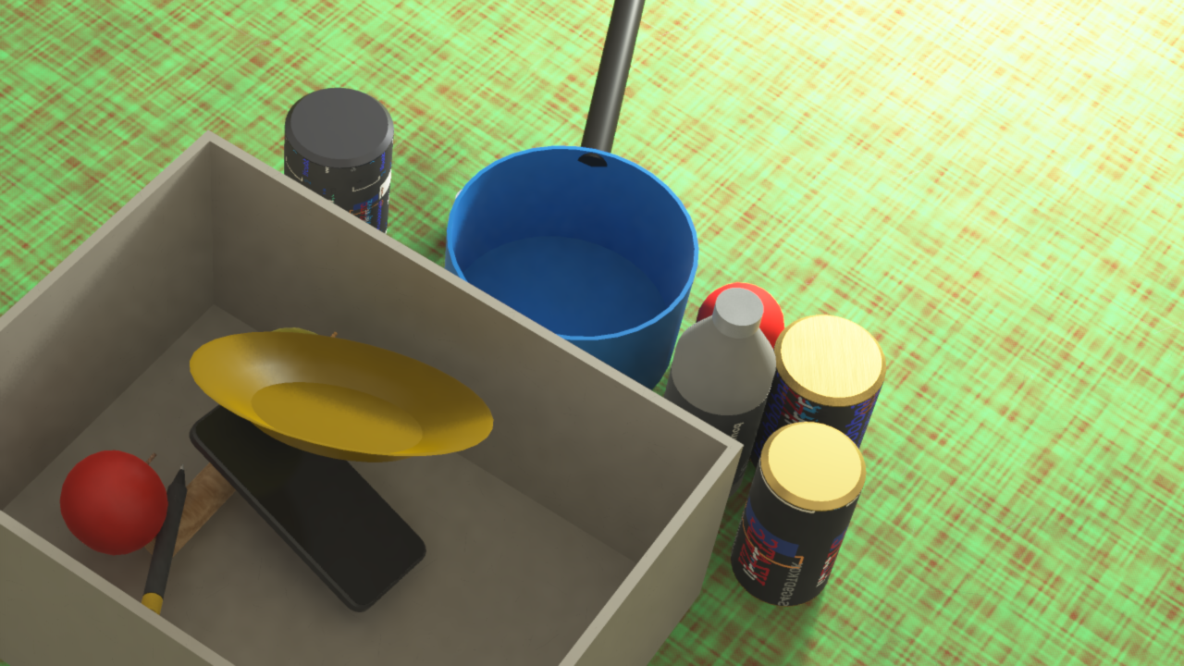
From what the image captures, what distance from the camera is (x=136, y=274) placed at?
1.442 meters

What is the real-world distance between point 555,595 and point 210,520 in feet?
0.746

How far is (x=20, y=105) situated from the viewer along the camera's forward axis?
5.452ft

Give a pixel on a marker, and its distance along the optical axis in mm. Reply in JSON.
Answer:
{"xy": [165, 545], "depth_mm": 1396}

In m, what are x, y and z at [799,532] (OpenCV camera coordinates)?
(0.128, 0.123, 1.401)

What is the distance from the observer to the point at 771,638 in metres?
1.459

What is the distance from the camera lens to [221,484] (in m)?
1.452

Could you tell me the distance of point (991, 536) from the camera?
1.527m

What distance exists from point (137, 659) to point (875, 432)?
0.555 metres

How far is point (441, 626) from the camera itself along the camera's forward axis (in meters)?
1.432

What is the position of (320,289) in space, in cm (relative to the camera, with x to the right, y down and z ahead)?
(-17.7, -2.9, 147.7)

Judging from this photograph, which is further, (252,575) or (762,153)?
(762,153)

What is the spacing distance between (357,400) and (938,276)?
50.0 cm

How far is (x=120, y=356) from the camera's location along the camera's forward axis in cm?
148.3

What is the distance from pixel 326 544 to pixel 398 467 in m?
0.101

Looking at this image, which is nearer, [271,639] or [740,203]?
[271,639]

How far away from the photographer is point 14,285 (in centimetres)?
156.1
